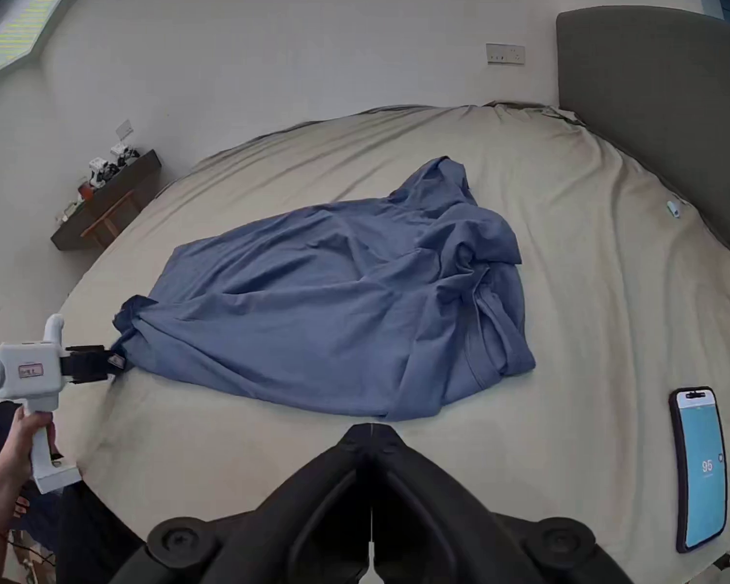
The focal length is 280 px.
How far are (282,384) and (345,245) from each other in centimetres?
20.4

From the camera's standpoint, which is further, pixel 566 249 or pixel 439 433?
pixel 566 249

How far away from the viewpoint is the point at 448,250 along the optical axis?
0.914ft

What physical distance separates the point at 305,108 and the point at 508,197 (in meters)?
1.178

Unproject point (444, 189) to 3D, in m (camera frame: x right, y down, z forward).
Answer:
(0.114, -0.151, 0.377)

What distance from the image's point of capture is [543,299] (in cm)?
25.2

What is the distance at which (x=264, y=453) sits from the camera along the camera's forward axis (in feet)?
0.665

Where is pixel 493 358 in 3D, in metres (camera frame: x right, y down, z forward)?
(0.110, 0.056, 0.216)

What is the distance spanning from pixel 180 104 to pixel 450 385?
1835 mm

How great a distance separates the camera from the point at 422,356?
8.98 inches

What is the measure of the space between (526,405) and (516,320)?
0.272 feet

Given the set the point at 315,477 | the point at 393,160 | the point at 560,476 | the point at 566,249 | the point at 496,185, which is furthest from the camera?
the point at 393,160

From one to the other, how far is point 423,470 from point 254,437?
0.661 ft

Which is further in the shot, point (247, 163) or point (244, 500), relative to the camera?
point (247, 163)

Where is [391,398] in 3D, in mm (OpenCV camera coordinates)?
(22, 88, 215)

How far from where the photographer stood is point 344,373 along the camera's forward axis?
24.3cm

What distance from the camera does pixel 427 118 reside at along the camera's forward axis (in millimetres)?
866

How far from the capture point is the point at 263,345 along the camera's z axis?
11.17 inches

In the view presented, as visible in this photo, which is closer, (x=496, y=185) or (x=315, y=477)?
(x=315, y=477)

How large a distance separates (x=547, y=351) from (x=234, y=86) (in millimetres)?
1617

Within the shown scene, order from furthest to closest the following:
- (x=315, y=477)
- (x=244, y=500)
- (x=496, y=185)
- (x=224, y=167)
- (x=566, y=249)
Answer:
(x=224, y=167) → (x=496, y=185) → (x=566, y=249) → (x=244, y=500) → (x=315, y=477)

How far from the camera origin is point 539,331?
0.748 ft

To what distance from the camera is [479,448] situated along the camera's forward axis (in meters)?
0.172
